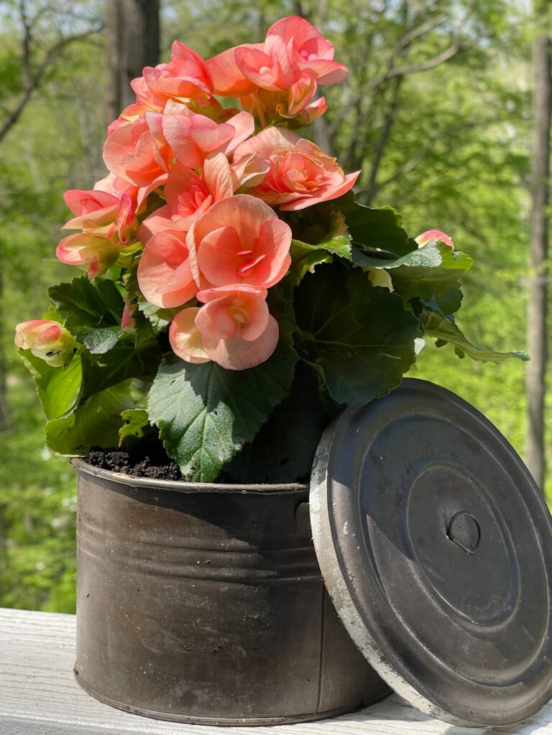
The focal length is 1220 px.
(1) length the pink begonia flower at (279, 70) please
a) 74 mm
b) 45 mm
c) 28 mm
d) 121 mm
Solution: a) 74 mm
(2) Check whether the green leaf at (215, 408) measures more than 50 mm from side to side.
a) No
b) Yes
Solution: b) Yes
(3) What's the spatial distance between the begonia plant at (233, 274) and the pink begonia flower at (279, 70)?
a) 58 mm
b) 125 mm
Solution: b) 125 mm
(4) What would you say the width of the metal pot is?
a) 796 mm
b) 180 mm
c) 1676 mm
d) 378 mm
Solution: b) 180 mm
(5) Does the begonia plant fit in 600 mm of space side to side?
a) No
b) Yes
Solution: b) Yes
(6) Estimate depth: the pink begonia flower at (279, 70).
a) 664 mm
b) 450 mm
Solution: a) 664 mm
